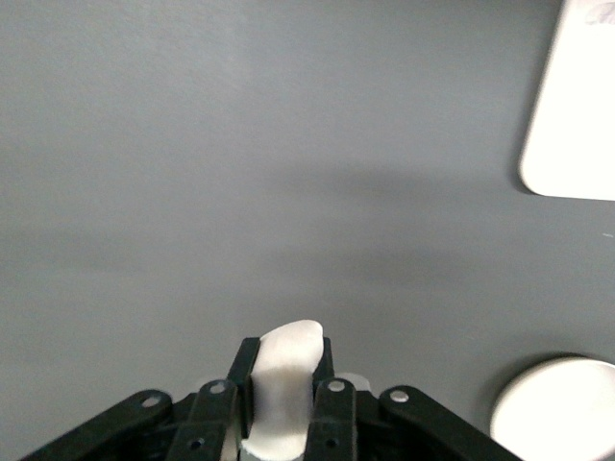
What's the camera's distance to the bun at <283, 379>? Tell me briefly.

136 mm.

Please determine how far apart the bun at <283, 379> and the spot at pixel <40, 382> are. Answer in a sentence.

That's roughly 498 mm.

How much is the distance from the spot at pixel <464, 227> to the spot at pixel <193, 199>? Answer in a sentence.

That's roughly 301 mm.

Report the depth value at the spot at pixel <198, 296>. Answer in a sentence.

It's about 439 mm away.

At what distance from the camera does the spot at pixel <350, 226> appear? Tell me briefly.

About 414 mm from the camera.

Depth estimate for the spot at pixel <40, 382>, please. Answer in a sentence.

It's about 475 mm away.

